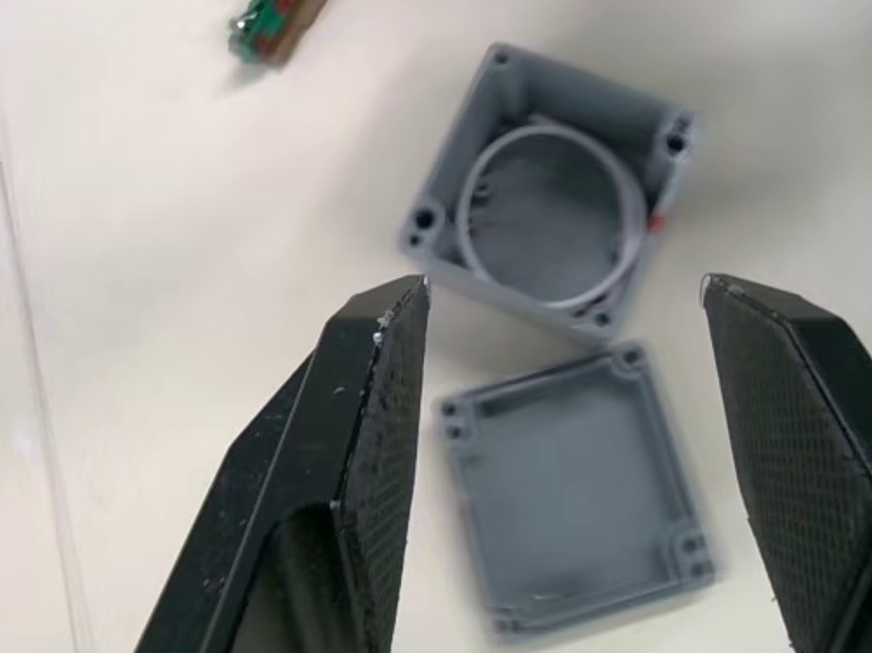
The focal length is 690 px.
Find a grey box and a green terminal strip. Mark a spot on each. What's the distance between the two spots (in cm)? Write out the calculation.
Grey box: pixel (548, 237), depth ≈ 23.8 cm
Green terminal strip: pixel (254, 32), depth ≈ 26.9 cm
Gap across the image ≈ 14.0 cm
Depth gap = 26.9 - 23.8 = 3.1 cm
Distance = sqrt(gap across the image^2 + depth gap^2) = sqrt(14.0^2 + 3.1^2) = 14.3 cm
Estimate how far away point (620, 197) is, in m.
0.232
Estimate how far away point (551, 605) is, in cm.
20.7
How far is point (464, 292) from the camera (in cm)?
23.6
